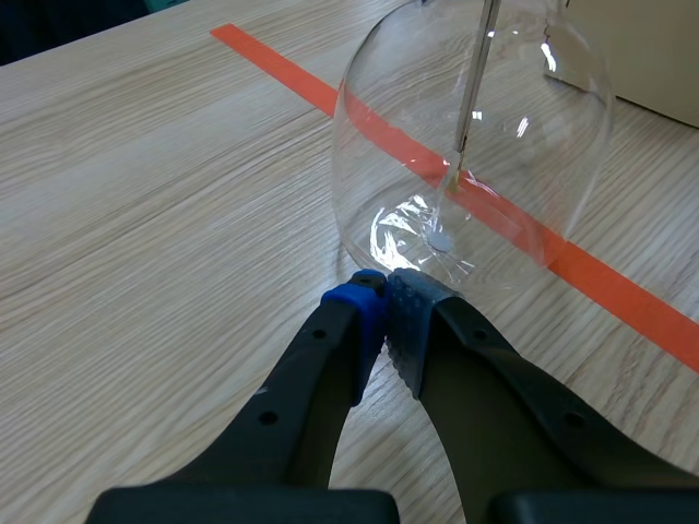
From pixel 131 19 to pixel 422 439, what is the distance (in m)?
0.417

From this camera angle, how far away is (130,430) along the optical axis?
0.150 meters

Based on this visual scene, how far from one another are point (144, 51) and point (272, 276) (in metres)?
0.231

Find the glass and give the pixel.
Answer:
[481, 141]

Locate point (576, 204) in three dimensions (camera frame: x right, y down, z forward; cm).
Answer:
(10.5, -3.1, 20.1)

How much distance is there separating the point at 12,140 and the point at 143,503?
0.293 m

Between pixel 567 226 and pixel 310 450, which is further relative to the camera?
pixel 567 226

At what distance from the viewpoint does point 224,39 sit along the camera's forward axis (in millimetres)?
311

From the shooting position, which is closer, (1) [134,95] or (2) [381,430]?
(2) [381,430]

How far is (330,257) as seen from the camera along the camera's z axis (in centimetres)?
19.1

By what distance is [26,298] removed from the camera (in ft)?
0.606

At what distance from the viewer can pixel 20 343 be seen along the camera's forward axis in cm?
17.2

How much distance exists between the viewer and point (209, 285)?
184 millimetres

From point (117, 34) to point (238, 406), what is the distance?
31.6 cm

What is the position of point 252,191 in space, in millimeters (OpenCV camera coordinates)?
(-51, -40, 216)

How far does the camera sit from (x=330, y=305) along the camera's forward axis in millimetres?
105

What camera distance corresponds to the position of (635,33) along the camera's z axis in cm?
22.5

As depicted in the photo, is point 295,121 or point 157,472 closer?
point 157,472
